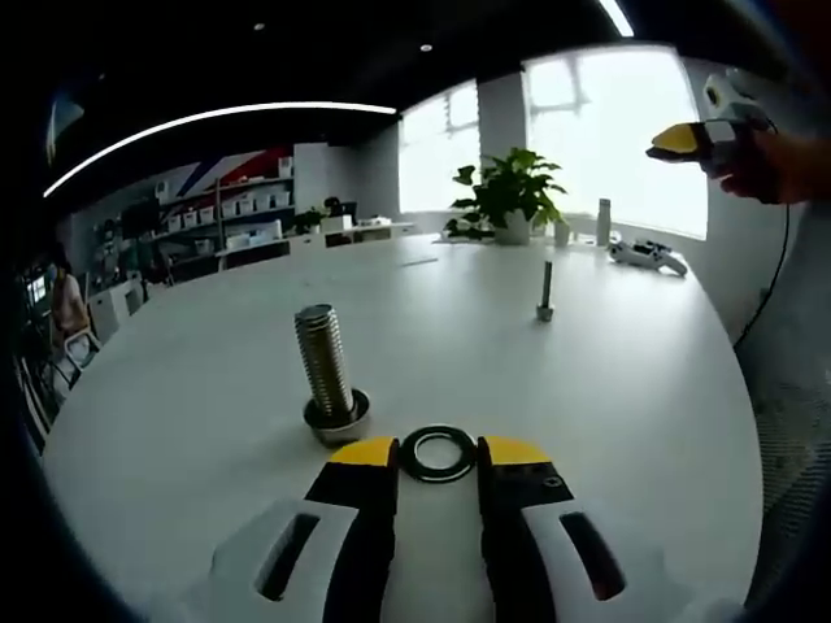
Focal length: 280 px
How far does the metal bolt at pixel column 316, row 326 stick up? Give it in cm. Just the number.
6.5
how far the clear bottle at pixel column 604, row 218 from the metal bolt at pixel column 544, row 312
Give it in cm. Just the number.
95.6
